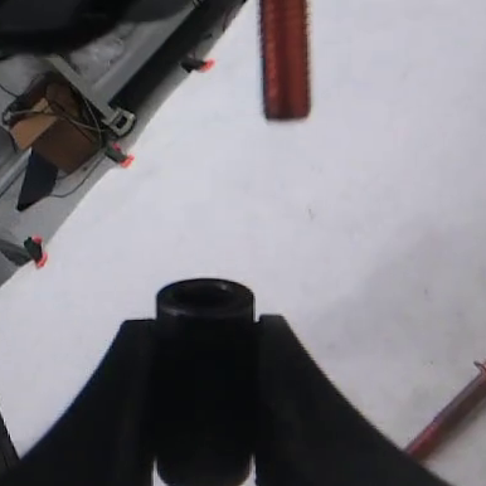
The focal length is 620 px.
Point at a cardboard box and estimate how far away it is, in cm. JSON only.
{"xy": [50, 130], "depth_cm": 245.2}
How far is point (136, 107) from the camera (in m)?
2.606
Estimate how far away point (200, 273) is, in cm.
53.4
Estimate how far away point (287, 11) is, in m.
0.111
